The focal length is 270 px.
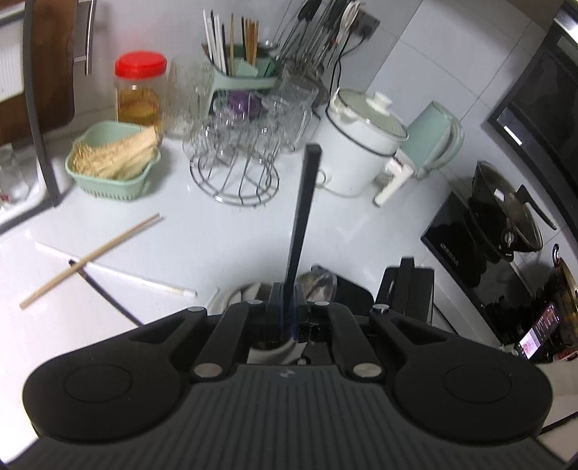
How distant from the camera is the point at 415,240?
592 millimetres

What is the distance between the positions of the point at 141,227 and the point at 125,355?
0.33 m

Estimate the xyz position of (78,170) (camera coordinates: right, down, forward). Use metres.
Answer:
(-0.296, -0.081, 0.293)

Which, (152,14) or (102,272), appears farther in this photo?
(152,14)

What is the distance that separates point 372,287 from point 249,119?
1.143 ft

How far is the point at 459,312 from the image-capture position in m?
0.51

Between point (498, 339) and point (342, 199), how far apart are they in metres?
0.56

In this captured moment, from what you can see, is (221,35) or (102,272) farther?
(221,35)

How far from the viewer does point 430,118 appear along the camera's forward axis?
2.213 ft

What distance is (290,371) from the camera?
0.06 metres

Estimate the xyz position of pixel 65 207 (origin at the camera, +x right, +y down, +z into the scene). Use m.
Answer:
(-0.330, -0.030, 0.302)

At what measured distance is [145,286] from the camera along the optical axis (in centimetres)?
29.9

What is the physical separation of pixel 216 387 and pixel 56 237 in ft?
1.23

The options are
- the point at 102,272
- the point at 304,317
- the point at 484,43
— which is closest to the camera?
the point at 304,317

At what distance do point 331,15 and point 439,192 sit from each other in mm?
669

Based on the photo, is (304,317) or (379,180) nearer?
(304,317)

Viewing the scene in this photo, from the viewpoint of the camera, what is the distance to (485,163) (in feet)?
2.19

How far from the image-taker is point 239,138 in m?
0.43

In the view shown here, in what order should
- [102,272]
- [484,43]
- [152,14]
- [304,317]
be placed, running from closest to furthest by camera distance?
1. [304,317]
2. [102,272]
3. [152,14]
4. [484,43]

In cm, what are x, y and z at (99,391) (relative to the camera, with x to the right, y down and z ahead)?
(-4.4, 3.8, 4.3)

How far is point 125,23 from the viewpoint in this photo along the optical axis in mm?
288

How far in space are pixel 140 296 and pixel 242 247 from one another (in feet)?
0.54

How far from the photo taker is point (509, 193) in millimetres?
624
